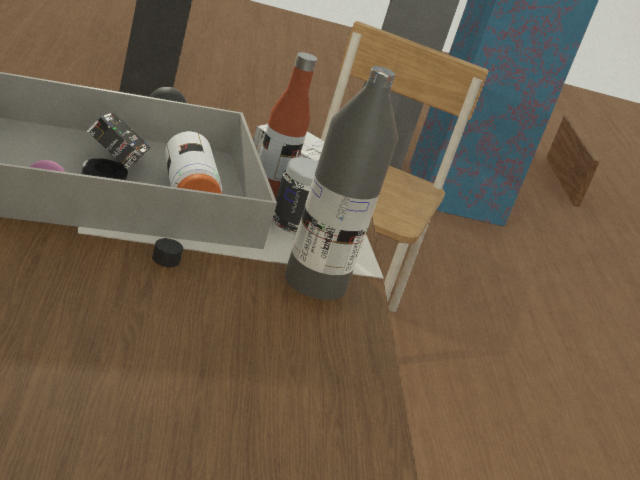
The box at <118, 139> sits 1.42 m from the camera.
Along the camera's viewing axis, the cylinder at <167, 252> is 1.27 m out.
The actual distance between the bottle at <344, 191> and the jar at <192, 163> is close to 0.27 m.
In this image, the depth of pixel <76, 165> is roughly 1.45 m.
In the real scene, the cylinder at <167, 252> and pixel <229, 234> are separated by 0.12 m, point to point.
